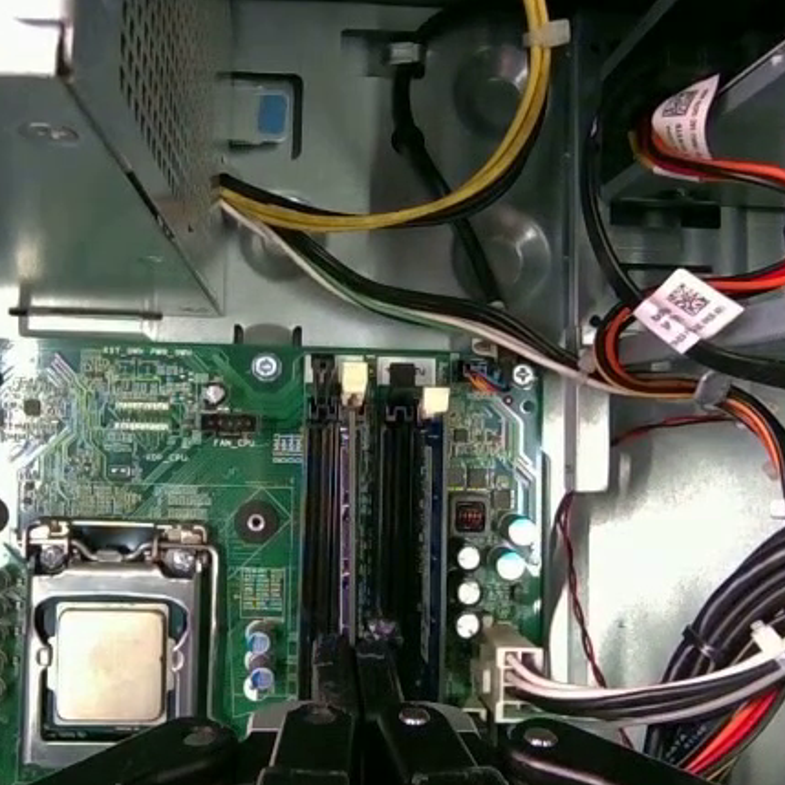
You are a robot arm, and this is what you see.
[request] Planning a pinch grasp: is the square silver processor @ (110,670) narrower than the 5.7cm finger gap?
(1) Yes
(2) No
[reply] 1
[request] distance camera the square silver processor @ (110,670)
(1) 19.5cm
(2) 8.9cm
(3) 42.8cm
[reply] 1
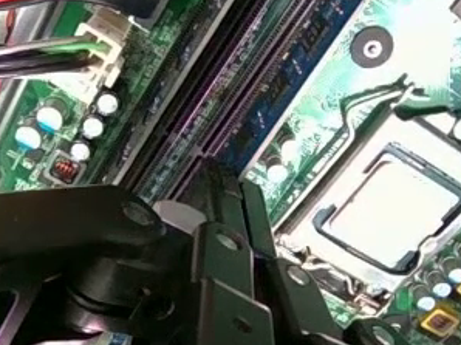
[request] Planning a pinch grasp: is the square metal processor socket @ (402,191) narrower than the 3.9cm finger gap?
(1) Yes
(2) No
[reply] 2
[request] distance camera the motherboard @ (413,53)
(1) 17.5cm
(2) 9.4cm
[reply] 1
